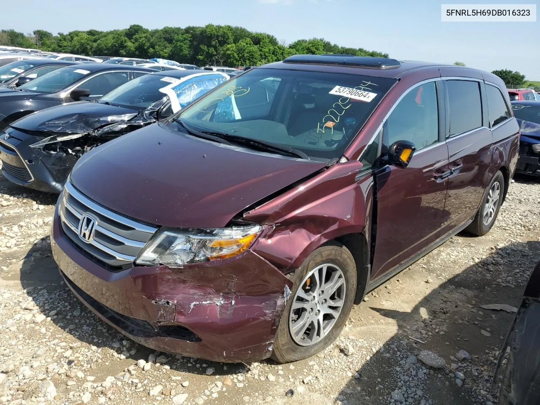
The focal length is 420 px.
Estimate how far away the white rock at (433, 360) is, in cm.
278.3
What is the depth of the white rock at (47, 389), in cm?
227.7
